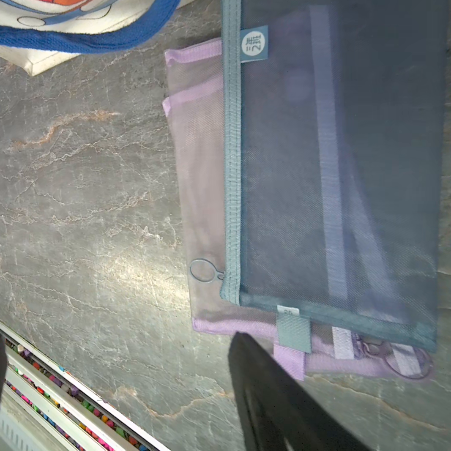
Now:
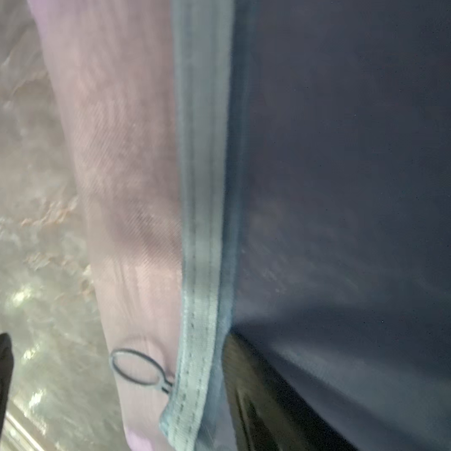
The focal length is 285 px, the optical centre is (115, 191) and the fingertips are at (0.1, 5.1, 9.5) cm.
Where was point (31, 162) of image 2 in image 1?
[123, 178]
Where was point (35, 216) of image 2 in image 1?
[118, 205]
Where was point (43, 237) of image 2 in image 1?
[121, 216]
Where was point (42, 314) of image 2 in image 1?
[107, 267]
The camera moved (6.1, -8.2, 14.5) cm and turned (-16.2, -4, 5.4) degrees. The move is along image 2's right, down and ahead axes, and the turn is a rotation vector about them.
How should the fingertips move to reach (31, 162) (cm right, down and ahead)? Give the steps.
In image 1: (123, 178)
Lens distortion: small
Without the rotation = (123, 178) rotated by (16.2, 4, -5.4) degrees = (139, 92)
Shift in x = 139 − 31 = 108 px
Pixels from centre = 139 − 115 = 24 px
Depth = (focal length × move right − pixels from centre × move ahead) / shift = (285 × 6.1 − 24 × 14.5) / 108 = (1738.5 − 348) / 108 = 1390.5 / 108 = 12.9 cm
Right of the camera = (x − centre x) × depth / focal length = (31 − 115) × 12.9 / 285 = -3.8 cm
Down from the camera = (y − centre y) × depth / focal length = (162 − 191) × 12.9 / 285 = -1.3 cm
Offset = (right, down, depth) − fingertips = (-3.8, -1.3, 12.9) − (0.1, 5.1, 9.5) = (-3.9, -6.4, 3.4) cm
Is that point where the fingertips would close? no
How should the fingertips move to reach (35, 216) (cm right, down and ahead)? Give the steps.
In image 1: (118, 205)
Lens distortion: small
Without the rotation = (118, 205) rotated by (16.2, 4, -5.4) degrees = (136, 122)
Shift in x = 136 − 35 = 101 px
Pixels from centre = 136 − 115 = 21 px
Depth = (focal length × move right − pixels from centre × move ahead) / shift = (285 × 6.1 − 21 × 14.5) / 101 = (1738.5 − 304.5) / 101 = 1434 / 101 = 14.2 cm
Right of the camera = (x − centre x) × depth / focal length = (35 − 115) × 14.2 / 285 = -4.0 cm
Down from the camera = (y − centre y) × depth / focal length = (216 − 191) × 14.2 / 285 = 1.2 cm
Offset = (right, down, depth) − fingertips = (-4.0, 1.2, 14.2) − (0.1, 5.1, 9.5) = (-4.1, -3.9, 4.7) cm
Is that point where the fingertips would close? no
